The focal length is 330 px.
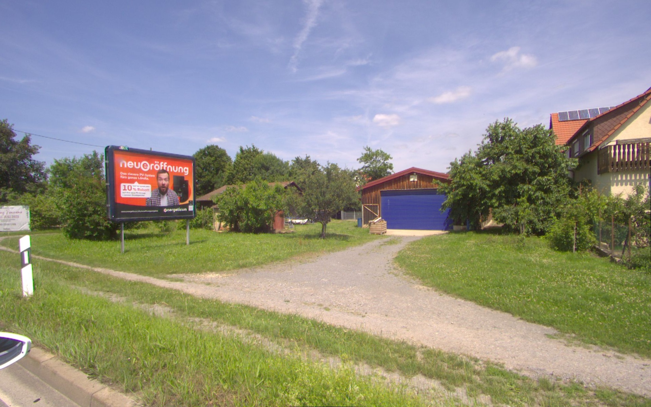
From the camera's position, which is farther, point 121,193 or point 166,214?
point 166,214

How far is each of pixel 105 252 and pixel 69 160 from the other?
185 feet

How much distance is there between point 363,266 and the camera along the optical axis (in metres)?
11.3

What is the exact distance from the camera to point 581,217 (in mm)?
12216

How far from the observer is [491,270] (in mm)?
8801

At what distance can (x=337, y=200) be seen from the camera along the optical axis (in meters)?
19.0

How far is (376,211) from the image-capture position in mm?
29016

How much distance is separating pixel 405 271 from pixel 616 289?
485cm

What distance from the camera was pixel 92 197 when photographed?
55.8 ft

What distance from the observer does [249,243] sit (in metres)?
16.0

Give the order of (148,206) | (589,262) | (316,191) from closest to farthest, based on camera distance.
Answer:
(589,262) → (148,206) → (316,191)

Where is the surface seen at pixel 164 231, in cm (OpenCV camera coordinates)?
(-1106, 145, 2283)

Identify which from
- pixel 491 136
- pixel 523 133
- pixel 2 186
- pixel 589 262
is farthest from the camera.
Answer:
pixel 2 186

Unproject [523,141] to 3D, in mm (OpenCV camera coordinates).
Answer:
(11390, -3797, 19169)

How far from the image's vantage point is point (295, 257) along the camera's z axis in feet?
44.1

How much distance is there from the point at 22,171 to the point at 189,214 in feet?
76.2

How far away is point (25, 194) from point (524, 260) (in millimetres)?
31317

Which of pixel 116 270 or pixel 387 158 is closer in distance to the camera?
pixel 116 270

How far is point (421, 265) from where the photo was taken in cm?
1032

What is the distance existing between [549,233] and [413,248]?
7.92m

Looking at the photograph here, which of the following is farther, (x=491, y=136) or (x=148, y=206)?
(x=491, y=136)

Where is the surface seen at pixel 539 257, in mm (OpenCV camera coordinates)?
(7420, 1586, 11546)

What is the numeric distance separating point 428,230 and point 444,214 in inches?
68.1
